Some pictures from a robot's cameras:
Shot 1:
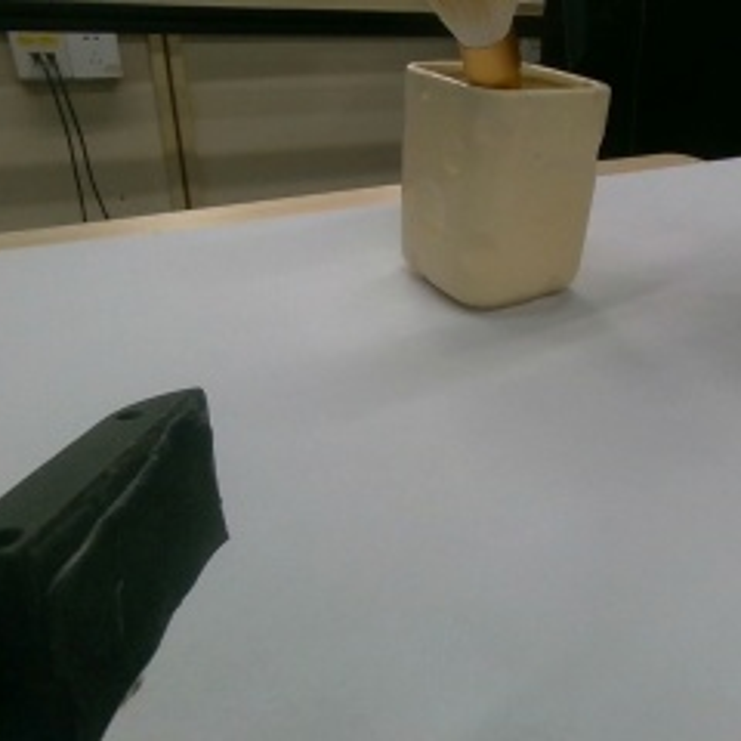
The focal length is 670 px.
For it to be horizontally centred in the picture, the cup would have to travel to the left.
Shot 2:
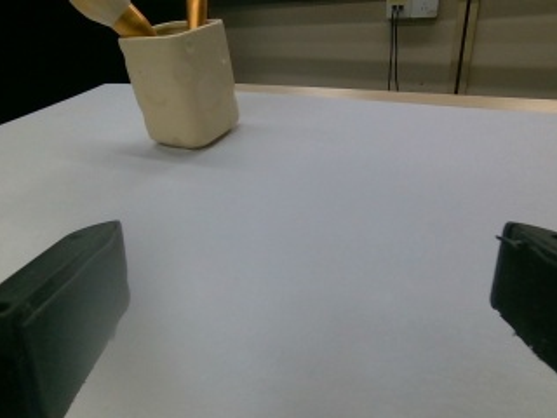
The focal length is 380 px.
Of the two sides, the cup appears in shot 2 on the left.
